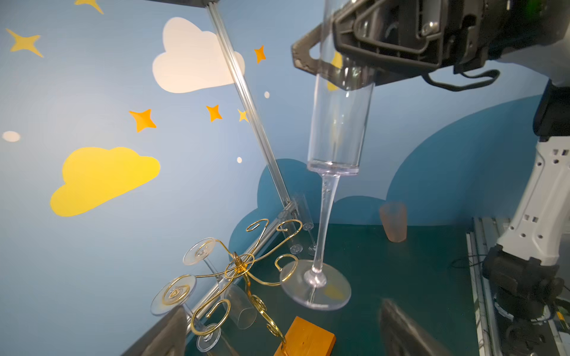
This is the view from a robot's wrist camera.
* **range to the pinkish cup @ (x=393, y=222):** 652 millimeters
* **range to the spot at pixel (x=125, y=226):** 525 millimeters
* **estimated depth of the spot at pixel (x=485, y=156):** 561 millimeters
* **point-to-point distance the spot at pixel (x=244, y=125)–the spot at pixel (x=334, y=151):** 738 millimeters
